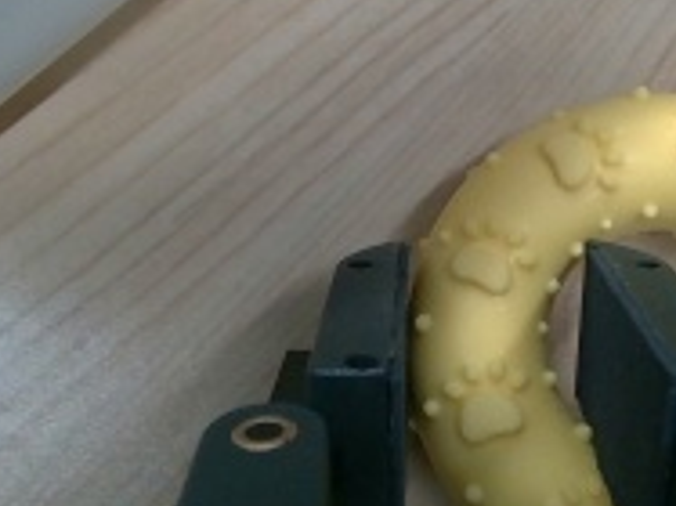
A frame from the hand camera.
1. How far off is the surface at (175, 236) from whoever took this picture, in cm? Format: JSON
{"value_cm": 12.1}
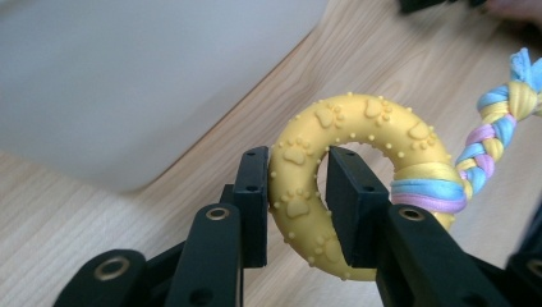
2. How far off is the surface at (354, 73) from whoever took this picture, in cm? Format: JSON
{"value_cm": 24.6}
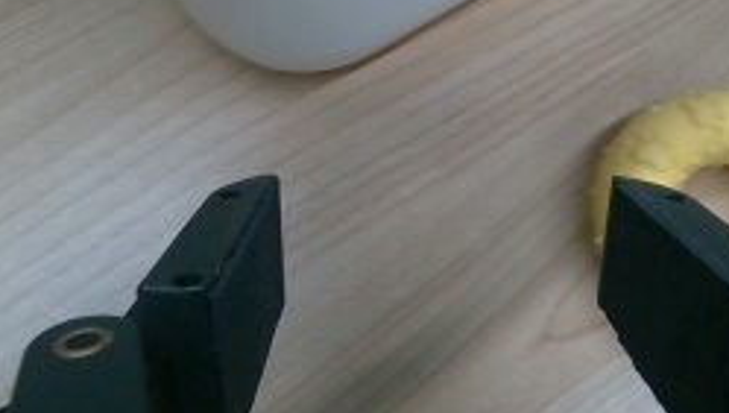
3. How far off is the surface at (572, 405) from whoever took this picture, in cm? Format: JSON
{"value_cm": 14.5}
